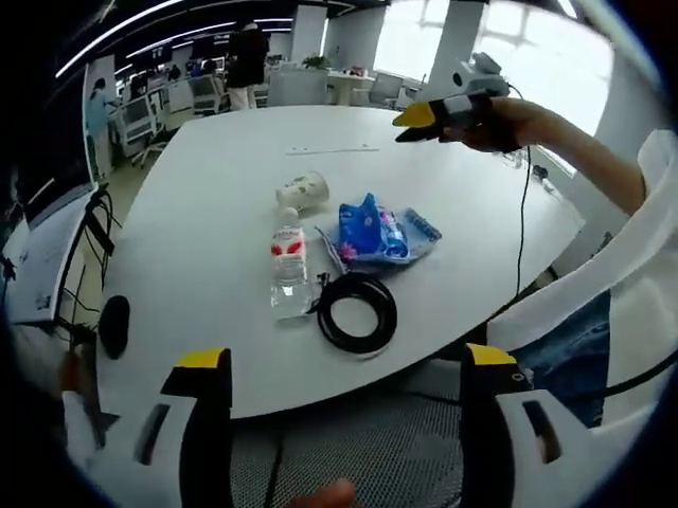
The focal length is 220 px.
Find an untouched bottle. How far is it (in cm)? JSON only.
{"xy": [290, 288], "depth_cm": 26.6}
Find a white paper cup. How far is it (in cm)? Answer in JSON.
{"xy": [307, 191], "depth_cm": 38.0}
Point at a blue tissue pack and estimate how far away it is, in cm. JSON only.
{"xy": [373, 238], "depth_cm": 34.9}
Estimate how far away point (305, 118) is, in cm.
80.6
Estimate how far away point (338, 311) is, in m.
0.296
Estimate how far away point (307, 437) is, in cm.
17.8
